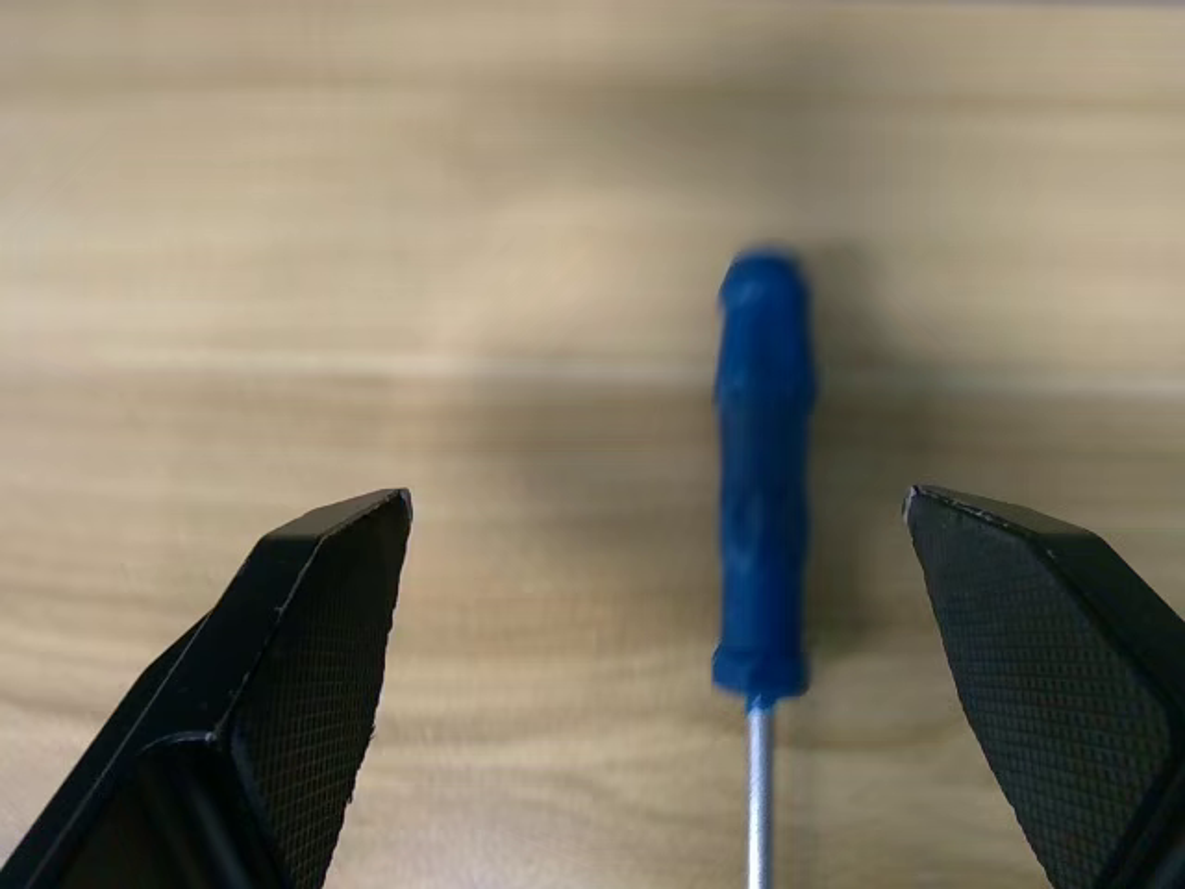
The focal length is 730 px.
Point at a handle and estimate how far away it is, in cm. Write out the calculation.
Pixel: (763, 482)
Opposite edges: (762, 706), (765, 252)
Apparent size = √((765 - 762)² + (706 - 252)²) = 454 px
Physical size ≈ 8.7 cm
Distance from the camera = focal length × physical size / apparent size = 730 × 8.7 / 454 = 14.0 cm
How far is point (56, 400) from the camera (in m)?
0.166
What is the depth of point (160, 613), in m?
0.154
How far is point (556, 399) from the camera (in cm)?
15.9
